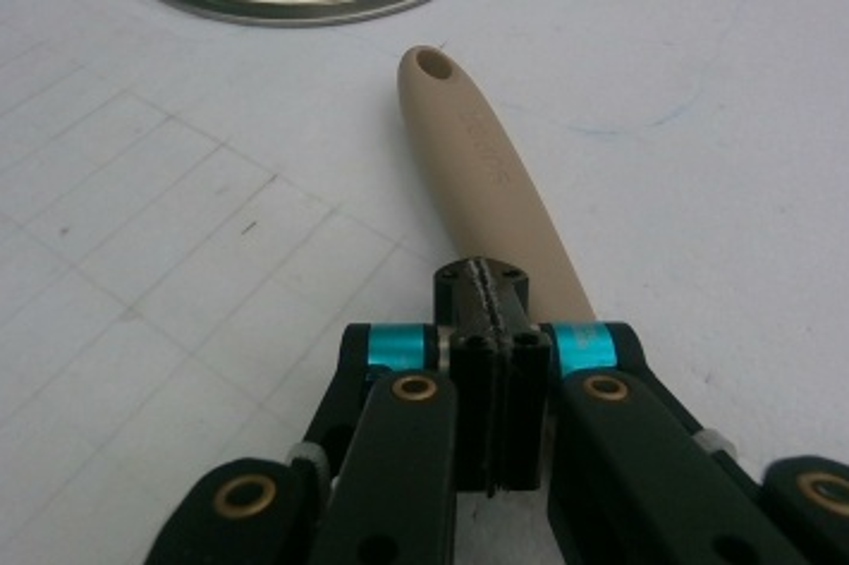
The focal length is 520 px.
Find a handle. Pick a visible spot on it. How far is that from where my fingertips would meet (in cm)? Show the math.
Where the fingertips would meet: pixel (464, 317), depth: about 11.2 cm
Handle: pixel (479, 144), depth: about 10.5 cm
Ahead = object depth - fingertip depth = 10.5 - 11.2 = -0.7 cm
Right of the fingertips: about 0.3 cm
Down from the fingertips: about -3.5 cm
Total distance = sqrt(ahead^2 + right^2 + down^2) = sqrt((-0.7)^2 + 0.3^2 + (-3.5)^2) = 3.6 cm
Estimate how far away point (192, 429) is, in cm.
10.1
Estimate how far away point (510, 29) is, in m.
0.172
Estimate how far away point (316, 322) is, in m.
0.114
